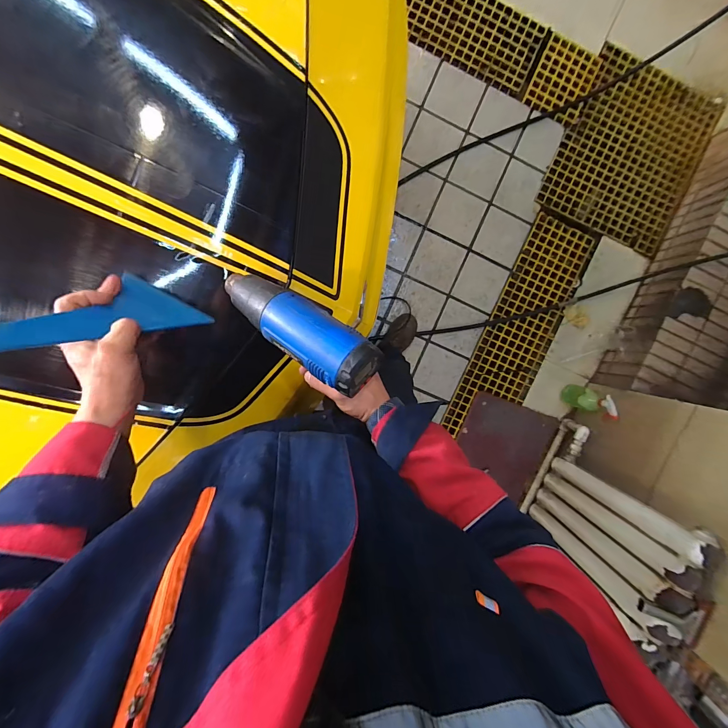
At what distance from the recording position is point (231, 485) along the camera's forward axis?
29.6 centimetres

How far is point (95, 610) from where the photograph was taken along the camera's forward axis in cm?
19.9

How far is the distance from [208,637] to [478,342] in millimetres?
1460

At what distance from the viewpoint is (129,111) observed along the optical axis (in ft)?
3.064

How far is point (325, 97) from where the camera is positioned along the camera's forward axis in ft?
1.922

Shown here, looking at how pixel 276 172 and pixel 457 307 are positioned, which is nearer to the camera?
pixel 276 172

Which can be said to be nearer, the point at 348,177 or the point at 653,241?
the point at 348,177

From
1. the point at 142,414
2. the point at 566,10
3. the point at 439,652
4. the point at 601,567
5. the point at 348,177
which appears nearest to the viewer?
the point at 439,652

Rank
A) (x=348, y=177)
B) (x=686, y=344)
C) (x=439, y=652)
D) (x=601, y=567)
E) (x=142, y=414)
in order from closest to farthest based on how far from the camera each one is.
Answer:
(x=439, y=652), (x=142, y=414), (x=348, y=177), (x=601, y=567), (x=686, y=344)

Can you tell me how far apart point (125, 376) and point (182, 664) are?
309 millimetres

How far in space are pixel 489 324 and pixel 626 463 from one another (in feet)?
2.397

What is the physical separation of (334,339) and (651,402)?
1.250m

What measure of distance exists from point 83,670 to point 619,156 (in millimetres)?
2210

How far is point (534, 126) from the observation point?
57.55 inches

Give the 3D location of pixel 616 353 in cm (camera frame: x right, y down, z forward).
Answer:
(105.6, -4.4, 138.4)

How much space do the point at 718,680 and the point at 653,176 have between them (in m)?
1.866

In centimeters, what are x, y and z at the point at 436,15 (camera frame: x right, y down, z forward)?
(30.8, -146.1, 140.1)

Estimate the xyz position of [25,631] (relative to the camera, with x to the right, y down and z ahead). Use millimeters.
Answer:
(-183, 145, 182)

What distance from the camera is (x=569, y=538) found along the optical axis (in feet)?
3.766

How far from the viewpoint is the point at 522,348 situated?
149.3cm

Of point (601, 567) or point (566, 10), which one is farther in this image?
point (566, 10)

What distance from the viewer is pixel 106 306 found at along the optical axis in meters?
0.427

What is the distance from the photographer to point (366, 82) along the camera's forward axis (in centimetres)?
61.0
